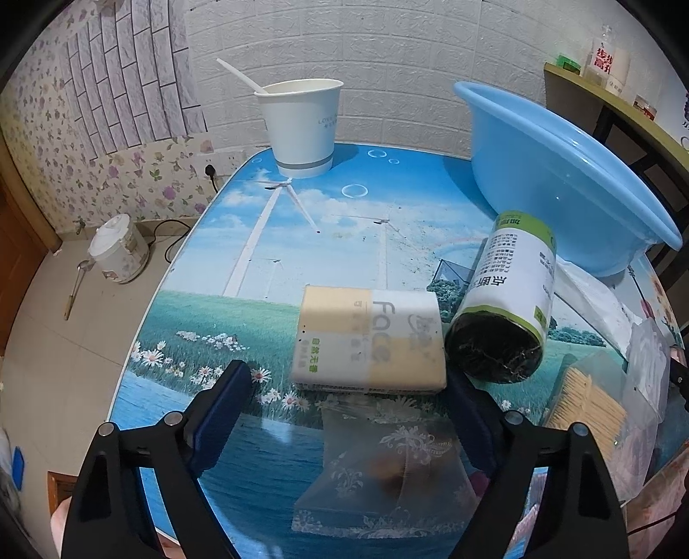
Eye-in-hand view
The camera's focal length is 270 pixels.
Euclidean the tissue pack at [368, 342]–the point at [434, 455]: 0.057 m.
line length the paper cup at [302, 129] to the table at [241, 310]: 0.144 m.
range to the point at [265, 451]: 0.097 m.
distance from camera to the paper cup at [302, 129]: 0.177 m.
camera range to the tissue pack at [368, 342]: 0.104 m.
proximity winner the table at [241, 310] vs the point at [434, 455]: The point at [434, 455].
